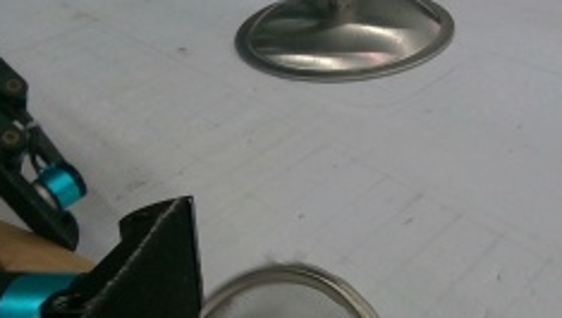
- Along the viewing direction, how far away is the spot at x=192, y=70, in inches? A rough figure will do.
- 13 in
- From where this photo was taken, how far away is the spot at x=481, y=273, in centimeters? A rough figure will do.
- 18 cm
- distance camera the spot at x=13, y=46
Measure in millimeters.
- 411 mm
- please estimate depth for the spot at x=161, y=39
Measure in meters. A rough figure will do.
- 0.39 m
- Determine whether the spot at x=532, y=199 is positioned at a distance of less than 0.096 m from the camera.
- nope
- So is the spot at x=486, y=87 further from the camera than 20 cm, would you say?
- yep
